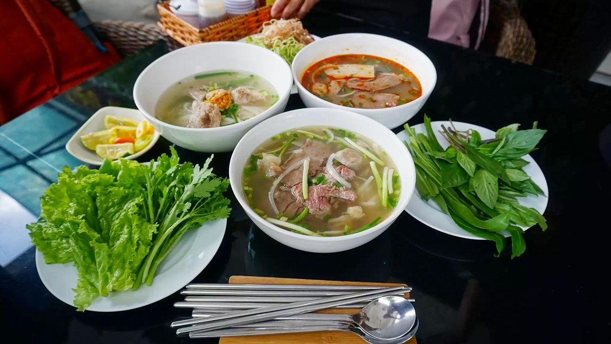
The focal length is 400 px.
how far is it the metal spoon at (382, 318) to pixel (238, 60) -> Roughly 44.2 cm.
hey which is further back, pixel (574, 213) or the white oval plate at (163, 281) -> The farther one is pixel (574, 213).
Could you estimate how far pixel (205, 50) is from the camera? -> The depth is 61.0 cm.
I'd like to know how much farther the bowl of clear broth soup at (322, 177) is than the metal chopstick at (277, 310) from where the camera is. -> It's 10.5 cm farther away.
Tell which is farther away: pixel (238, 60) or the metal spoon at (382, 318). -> Pixel (238, 60), it's more distant.
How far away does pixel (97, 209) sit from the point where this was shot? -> Pixel (97, 209) sits about 41.7 cm away.
